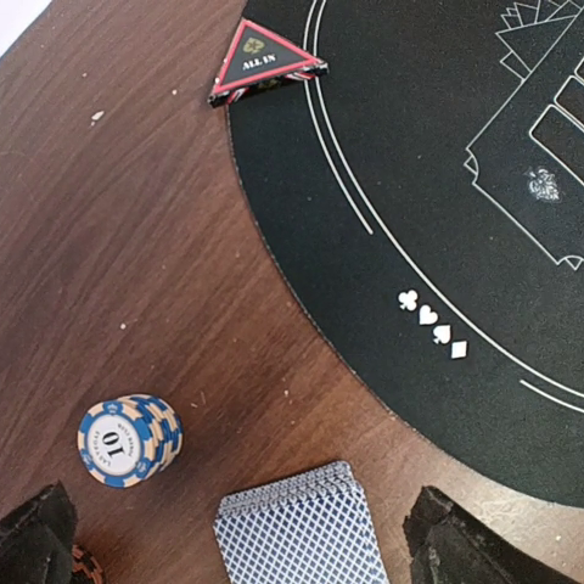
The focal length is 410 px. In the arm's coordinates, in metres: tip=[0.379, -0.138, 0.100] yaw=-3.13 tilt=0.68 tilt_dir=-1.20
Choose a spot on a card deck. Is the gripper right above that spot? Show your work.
Card deck: at (298, 535)
Going straight down, the gripper lands at: (292, 458)
Error right in the picture: about 0.006 m
Error up in the picture: about -0.031 m
Picture right, in the arm's axes = (cos(yaw), sin(yaw)) = (cos(-3.13), sin(-3.13)) = (-1.000, -0.012)
Picture up, in the arm's axes = (-sin(yaw), cos(yaw)) = (0.012, -1.000)
Move = error right * picture right + error up * picture up = 0.006 * (-1.000, -0.012) + (-0.031) * (0.012, -1.000) = (-0.006, 0.031) m
New position = tip + move = (0.379, -0.138) + (-0.006, 0.031) = (0.373, -0.107) m
Distance to move = sqrt((-0.006)^2 + 0.031^2) = 0.032 m
Lined up (within 0.02 m)? 0.032 >= 0.02, so no
